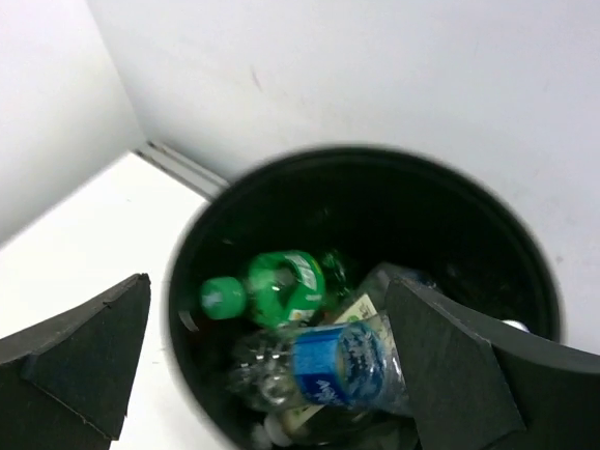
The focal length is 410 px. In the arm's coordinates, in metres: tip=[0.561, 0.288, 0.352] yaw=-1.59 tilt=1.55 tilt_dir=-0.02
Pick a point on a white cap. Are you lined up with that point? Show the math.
White cap: at (276, 433)
Where the gripper would land if lowered straight down: (299, 426)
Offset right in the picture ≈ -0.018 m
Offset up in the picture ≈ -0.003 m
Picture right, in the arm's axes = (cos(yaw), sin(yaw)) = (cos(-1.59), sin(-1.59)) = (-0.019, -1.000)
Picture up, in the arm's axes = (-sin(yaw), cos(yaw)) = (1.000, -0.019)
Move = offset right × picture right + offset up × picture up = -0.018 × (-0.019, -1.000) + (-0.003) × (1.000, -0.019) = (-0.003, 0.018) m
New position = tip + move = (0.561, 0.288) + (-0.003, 0.018) = (0.558, 0.306) m
Length of the move = √((-0.003)² + 0.018²) = 0.018 m
Lined up (within 0.02 m)? 0.018 < 0.02, so yes
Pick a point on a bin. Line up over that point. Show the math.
Bin: at (396, 207)
Where the gripper would land if lowered straight down: (299, 426)
Offset right in the picture ≈ 0.091 m
Offset up in the picture ≈ 0.148 m
Picture right, in the arm's axes = (cos(yaw), sin(yaw)) = (cos(-1.59), sin(-1.59)) = (-0.019, -1.000)
Picture up, in the arm's axes = (-sin(yaw), cos(yaw)) = (1.000, -0.019)
Move = offset right × picture right + offset up × picture up = 0.091 × (-0.019, -1.000) + 0.148 × (1.000, -0.019) = (0.146, -0.094) m
New position = tip + move = (0.561, 0.288) + (0.146, -0.094) = (0.707, 0.194) m
Length of the move = √(0.146² + (-0.094)²) = 0.174 m
Already lined up (within 0.02 m)? 0.174 ≥ 0.02, so no
